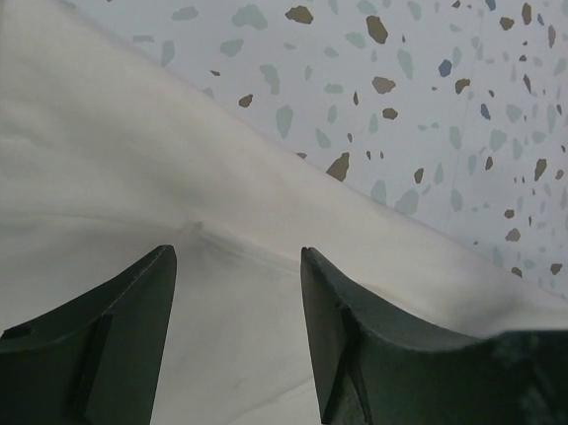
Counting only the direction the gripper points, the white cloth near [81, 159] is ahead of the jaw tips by 6 centimeters.
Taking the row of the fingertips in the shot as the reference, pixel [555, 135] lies above it.
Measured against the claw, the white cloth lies left.
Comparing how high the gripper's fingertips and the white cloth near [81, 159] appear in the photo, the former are lower.
